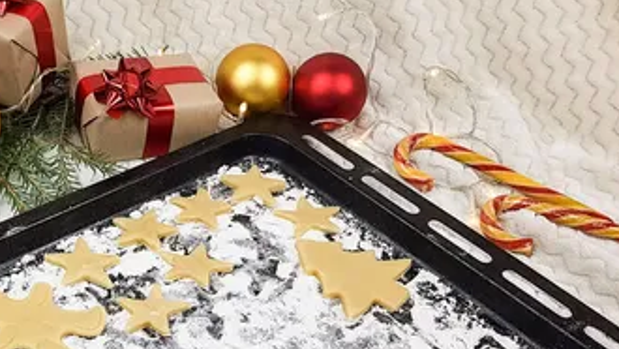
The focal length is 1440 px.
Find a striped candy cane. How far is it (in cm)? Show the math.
Pixel: (473, 164)
Endpoints: (396, 149), (601, 214)
Apparent span = sqrt((601 - 396)^2 + (214 - 149)^2) = 215 px
True span: about 15.8 cm
Depth = focal length * true span / apparent span = 1440 * 15.8 / 215 = 105.8 cm
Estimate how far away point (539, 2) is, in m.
1.06
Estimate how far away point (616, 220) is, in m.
1.03
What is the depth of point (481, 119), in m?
1.10
